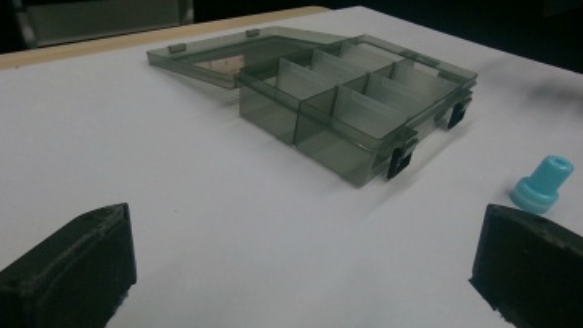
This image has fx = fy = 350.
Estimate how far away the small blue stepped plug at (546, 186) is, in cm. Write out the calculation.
Physical size ≈ 2.5 cm
Edges: (532, 172), (558, 198)
Size in pixels = √((558 − 532)² + (198 − 172)²) = 37 px
Depth = focal length × physical size / size in pixels = 350 × 2.5 / 37 = 23.6 cm
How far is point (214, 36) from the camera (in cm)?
45.8
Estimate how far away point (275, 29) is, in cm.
48.5
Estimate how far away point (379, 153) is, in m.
0.23
